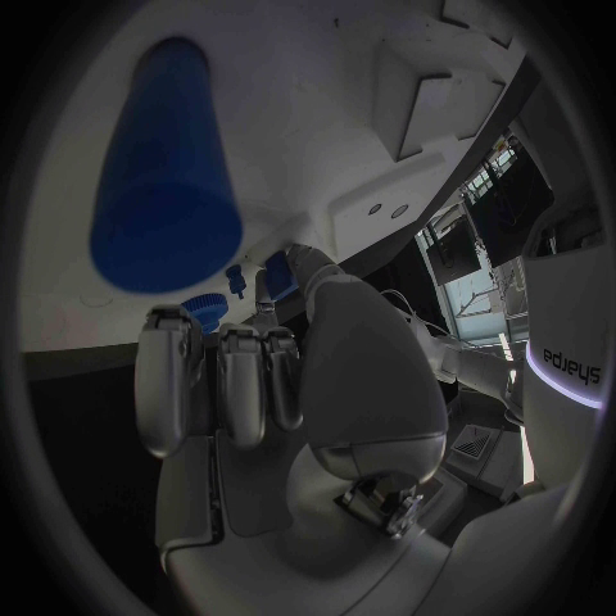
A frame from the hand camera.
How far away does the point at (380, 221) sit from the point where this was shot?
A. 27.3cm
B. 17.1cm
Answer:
B.
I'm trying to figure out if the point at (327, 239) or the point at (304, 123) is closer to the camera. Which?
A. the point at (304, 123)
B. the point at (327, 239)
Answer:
A.
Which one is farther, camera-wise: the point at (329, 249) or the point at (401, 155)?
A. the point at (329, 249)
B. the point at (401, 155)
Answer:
A.
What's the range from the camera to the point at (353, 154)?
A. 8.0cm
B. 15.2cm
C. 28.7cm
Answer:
A.
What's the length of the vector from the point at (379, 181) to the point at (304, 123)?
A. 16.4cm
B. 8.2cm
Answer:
B.
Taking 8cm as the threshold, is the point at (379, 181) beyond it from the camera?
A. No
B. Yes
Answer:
B.
